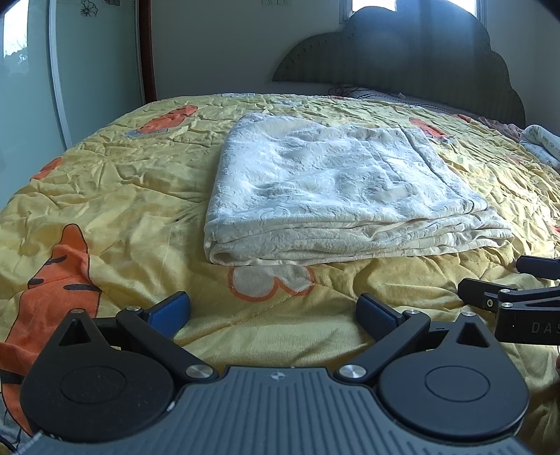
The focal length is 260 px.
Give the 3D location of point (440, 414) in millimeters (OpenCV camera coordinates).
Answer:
(37, 40, 40)

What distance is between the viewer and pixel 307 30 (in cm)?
111.8

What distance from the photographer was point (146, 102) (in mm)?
1302

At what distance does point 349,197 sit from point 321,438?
181 millimetres

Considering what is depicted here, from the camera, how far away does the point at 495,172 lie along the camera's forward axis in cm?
33.4

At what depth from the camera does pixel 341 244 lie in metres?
0.161

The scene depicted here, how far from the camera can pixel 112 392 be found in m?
0.046

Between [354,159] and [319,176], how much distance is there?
0.058 meters

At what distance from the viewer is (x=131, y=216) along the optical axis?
202 mm

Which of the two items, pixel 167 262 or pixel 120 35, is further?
pixel 120 35

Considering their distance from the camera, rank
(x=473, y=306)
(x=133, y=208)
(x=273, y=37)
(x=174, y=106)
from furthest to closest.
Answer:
(x=273, y=37), (x=174, y=106), (x=133, y=208), (x=473, y=306)

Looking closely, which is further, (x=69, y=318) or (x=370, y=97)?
(x=370, y=97)

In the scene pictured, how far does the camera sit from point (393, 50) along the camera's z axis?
3.716 ft

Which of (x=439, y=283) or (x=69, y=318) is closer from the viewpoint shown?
(x=69, y=318)

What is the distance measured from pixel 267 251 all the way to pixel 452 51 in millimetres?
1877

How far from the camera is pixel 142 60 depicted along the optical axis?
44.41 inches

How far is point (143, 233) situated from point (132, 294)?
59 mm

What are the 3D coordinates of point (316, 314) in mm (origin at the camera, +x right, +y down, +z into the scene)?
(23, 44, 143)

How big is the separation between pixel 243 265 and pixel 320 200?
73 millimetres

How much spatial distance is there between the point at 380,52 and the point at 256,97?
105.7 centimetres

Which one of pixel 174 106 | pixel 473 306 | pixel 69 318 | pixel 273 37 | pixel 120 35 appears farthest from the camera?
pixel 273 37

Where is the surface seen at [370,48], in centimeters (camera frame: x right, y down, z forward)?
(53.4, -106.6, 114.0)

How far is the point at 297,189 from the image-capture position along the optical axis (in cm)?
20.4
